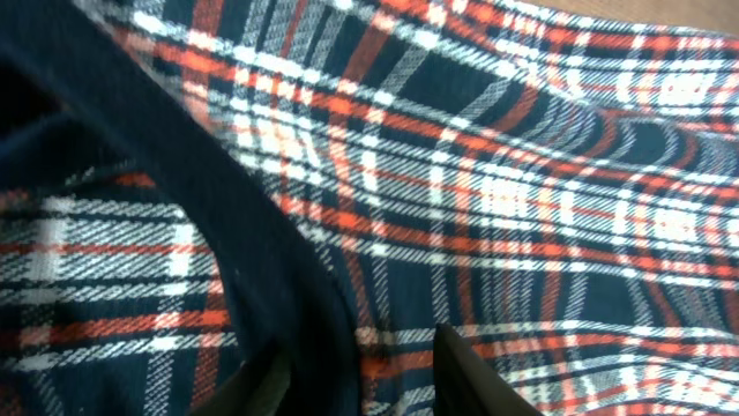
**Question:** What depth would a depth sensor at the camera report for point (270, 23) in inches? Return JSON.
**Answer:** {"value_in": 4.4}

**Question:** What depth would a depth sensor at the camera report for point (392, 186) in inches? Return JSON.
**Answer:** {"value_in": 5.0}

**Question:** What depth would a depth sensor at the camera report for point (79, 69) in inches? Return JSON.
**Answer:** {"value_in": 3.6}

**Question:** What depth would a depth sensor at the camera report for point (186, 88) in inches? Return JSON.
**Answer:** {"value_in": 4.2}

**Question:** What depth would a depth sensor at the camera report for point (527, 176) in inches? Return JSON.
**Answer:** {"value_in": 5.8}

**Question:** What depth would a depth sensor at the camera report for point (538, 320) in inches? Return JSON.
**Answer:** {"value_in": 5.6}

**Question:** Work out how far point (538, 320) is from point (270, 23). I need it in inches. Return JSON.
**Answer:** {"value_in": 5.5}

